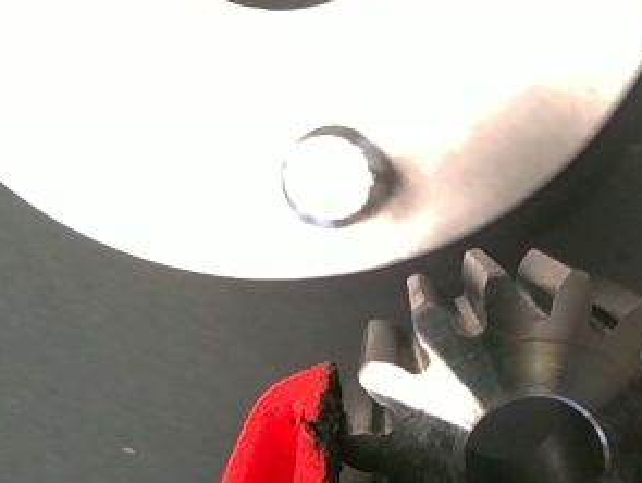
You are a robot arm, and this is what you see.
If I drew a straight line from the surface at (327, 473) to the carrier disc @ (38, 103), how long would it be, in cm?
around 9 cm
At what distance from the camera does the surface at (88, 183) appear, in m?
around 0.14 m
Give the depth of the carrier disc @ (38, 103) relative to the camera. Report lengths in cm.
around 14 cm
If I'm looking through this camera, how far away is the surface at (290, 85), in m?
around 0.14 m
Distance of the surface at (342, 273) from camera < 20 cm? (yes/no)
yes
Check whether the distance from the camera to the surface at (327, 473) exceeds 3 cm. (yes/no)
yes
